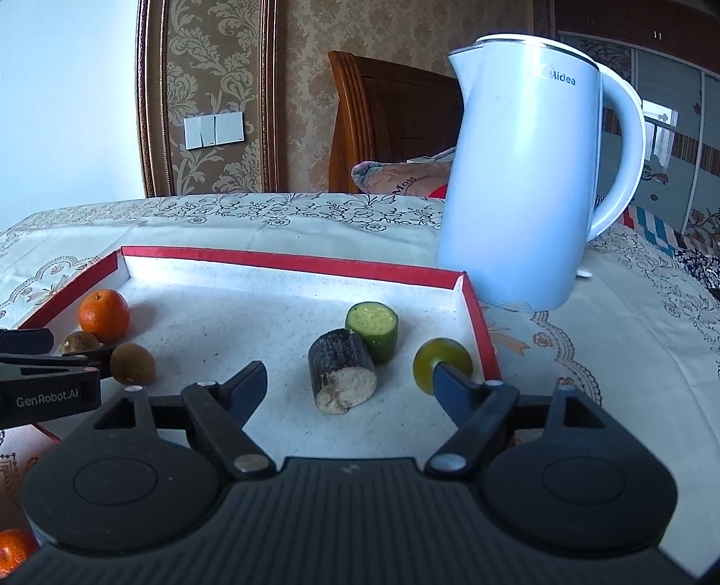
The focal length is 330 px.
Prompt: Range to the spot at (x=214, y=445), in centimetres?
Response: 6.1 cm

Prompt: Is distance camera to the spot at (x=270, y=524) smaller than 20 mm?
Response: no

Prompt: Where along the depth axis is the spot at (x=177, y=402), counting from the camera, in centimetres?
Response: 8.1 cm

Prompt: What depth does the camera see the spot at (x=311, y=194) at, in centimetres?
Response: 52.9 cm

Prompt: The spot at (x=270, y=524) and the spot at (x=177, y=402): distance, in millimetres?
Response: 55 mm

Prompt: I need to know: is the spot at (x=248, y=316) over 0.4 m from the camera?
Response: no

